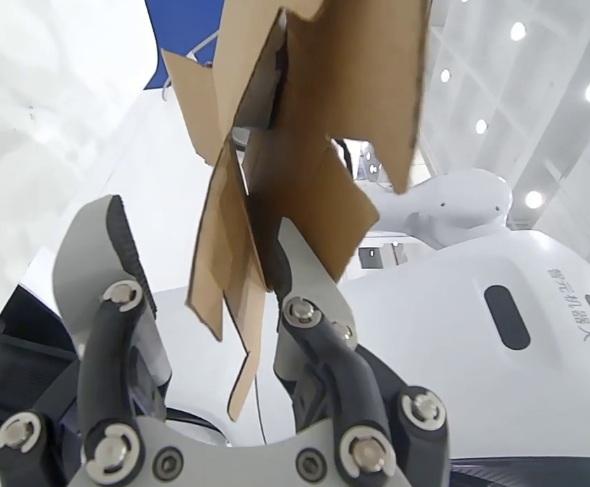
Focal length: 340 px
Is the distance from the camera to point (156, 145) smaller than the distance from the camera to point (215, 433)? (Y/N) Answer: N
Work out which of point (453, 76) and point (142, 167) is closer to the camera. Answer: point (142, 167)
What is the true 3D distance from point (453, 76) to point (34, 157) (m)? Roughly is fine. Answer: 7.95 metres
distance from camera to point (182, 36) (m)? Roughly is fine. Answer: 1.04 metres
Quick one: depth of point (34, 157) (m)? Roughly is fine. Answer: 0.28 metres
